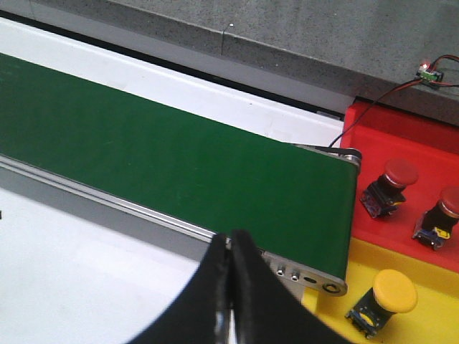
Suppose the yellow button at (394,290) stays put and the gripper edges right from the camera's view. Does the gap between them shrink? yes
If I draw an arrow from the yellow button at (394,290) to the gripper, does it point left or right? left
